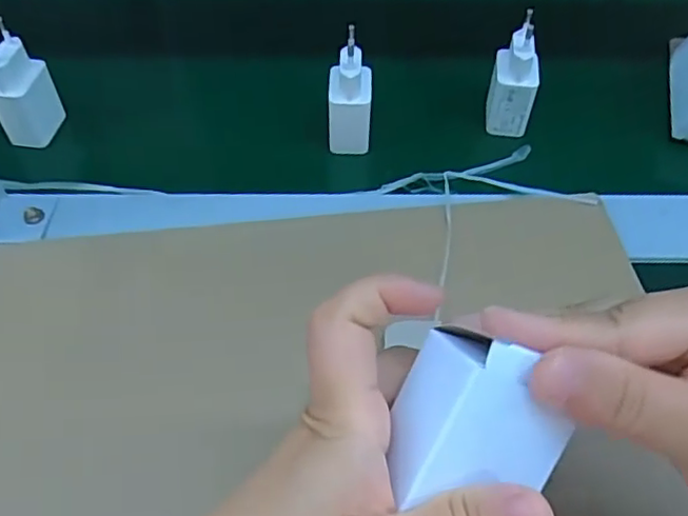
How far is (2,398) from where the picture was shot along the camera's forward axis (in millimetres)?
388

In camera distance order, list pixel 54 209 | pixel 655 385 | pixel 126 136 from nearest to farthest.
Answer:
pixel 655 385 < pixel 54 209 < pixel 126 136

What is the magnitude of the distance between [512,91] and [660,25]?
421mm

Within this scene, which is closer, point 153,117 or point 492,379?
point 492,379

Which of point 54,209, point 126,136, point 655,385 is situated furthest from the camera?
point 126,136

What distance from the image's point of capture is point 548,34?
0.791 m

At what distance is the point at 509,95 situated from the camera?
1.415 ft

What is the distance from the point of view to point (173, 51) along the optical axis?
0.852 meters

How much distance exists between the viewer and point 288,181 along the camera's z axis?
91.9 cm

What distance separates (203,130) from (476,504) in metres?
0.784

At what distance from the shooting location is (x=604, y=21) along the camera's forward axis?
29.73 inches

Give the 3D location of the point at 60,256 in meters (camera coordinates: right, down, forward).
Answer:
(-0.170, -0.001, 0.388)

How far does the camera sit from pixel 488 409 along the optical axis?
7.17 inches

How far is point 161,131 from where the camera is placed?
0.867 m

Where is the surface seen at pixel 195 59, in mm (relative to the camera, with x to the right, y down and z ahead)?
(-199, -266, 865)

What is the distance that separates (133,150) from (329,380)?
2.433 ft

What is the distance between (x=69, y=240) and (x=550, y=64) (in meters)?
0.638

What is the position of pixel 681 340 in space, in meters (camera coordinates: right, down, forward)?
(0.095, 0.023, 0.181)

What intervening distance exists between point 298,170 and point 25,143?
1.661 ft

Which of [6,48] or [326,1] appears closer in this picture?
[6,48]

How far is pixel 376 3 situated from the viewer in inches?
33.32

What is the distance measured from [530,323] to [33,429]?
0.333 metres

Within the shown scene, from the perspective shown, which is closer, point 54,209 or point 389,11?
point 54,209
